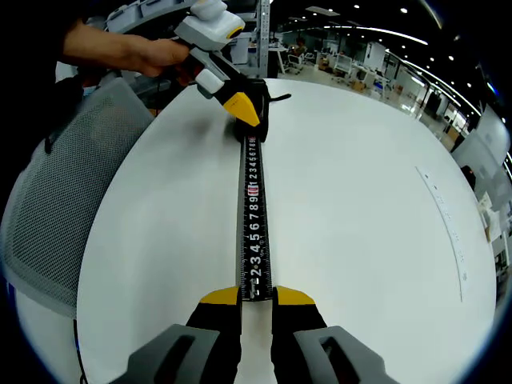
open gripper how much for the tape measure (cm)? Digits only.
2.1
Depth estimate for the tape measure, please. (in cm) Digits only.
12.7
